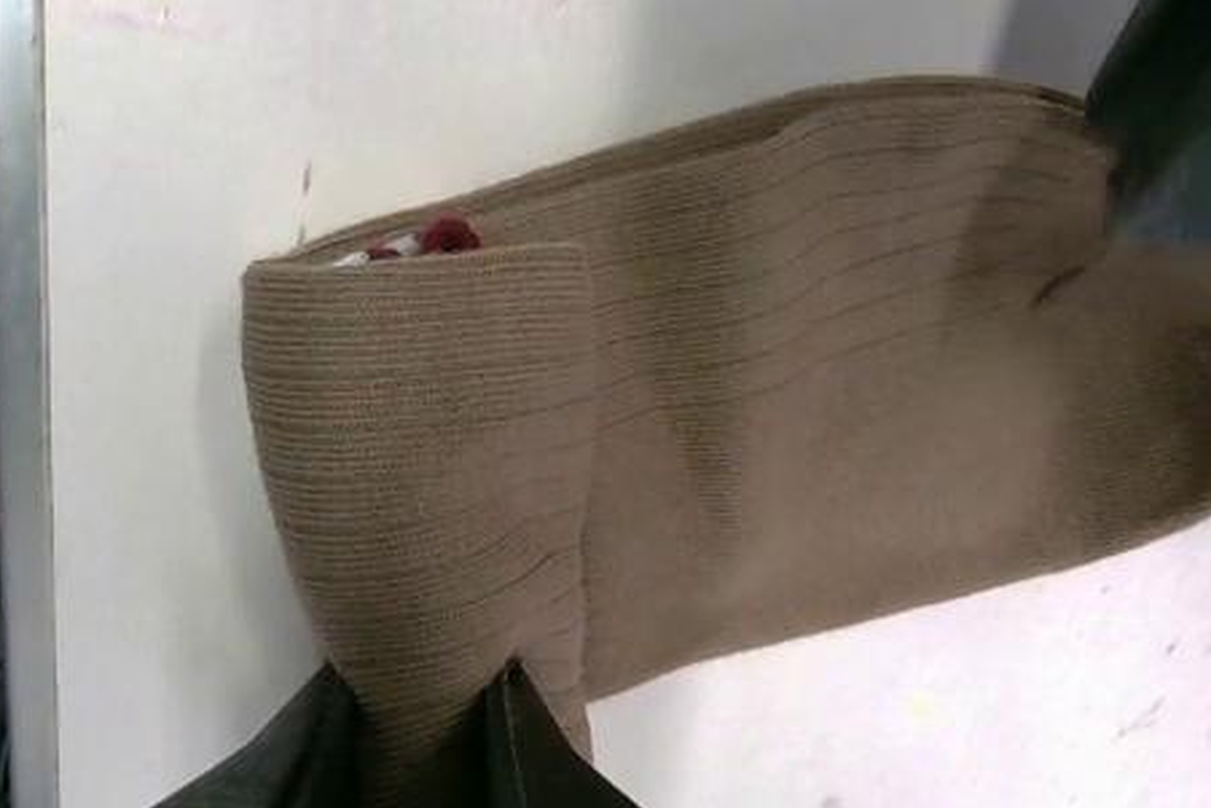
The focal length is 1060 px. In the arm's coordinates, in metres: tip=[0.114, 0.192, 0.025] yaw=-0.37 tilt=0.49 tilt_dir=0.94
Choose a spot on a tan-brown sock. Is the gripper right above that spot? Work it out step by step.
Tan-brown sock: pixel (790, 366)
Spot straight below the gripper: (424, 681)
Gap right in the image ≈ 0.054 m
Gap up in the image ≈ 0.041 m
Image right, in the arm's axes = (cos(yaw), sin(yaw)) = (cos(-0.37), sin(-0.37)) = (0.932, -0.362)
Image up, in the arm's axes = (-sin(yaw), cos(yaw)) = (0.362, 0.932)
Move = gap right × image right + gap up × image up = 0.054 × (0.932, -0.362) + 0.041 × (0.362, 0.932) = (0.065, 0.019) m
Target = tip + move = (0.114, 0.192) + (0.065, 0.019) = (0.179, 0.211) m
Length of the move = √(0.065² + 0.019²) = 0.068 m
Lined up (within 0.02 m)? 0.068 ≥ 0.02, so no
